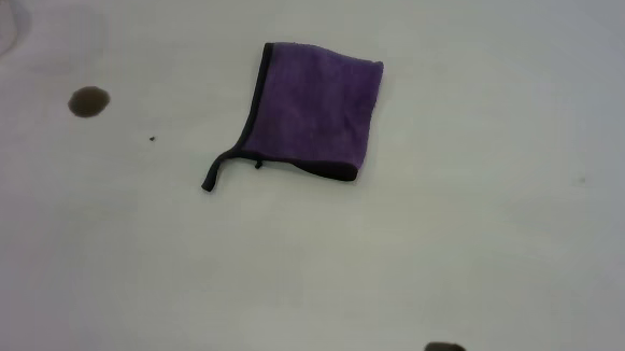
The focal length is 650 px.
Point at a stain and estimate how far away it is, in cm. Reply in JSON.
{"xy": [88, 102], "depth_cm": 58.7}
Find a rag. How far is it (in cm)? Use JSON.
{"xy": [312, 112], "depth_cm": 57.2}
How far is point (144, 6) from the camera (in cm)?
65.0
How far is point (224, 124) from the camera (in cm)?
57.9
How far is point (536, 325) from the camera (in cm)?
49.1
